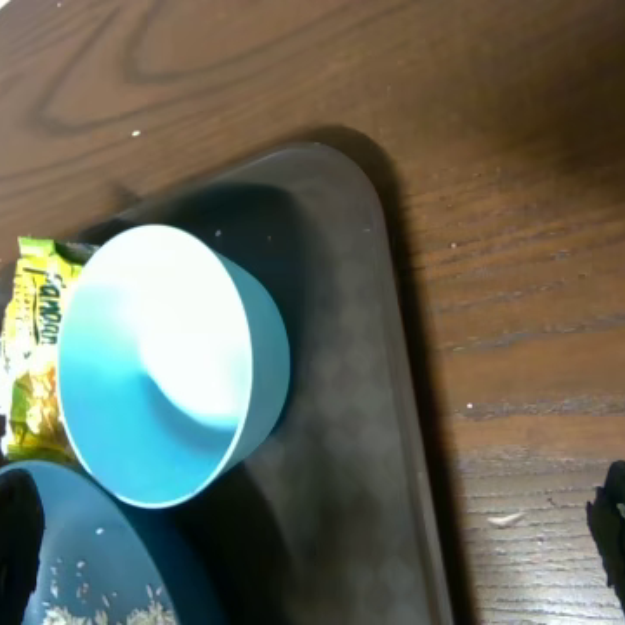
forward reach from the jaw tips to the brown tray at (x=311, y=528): 113 mm.
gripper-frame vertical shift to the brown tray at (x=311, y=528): Down 118 mm.
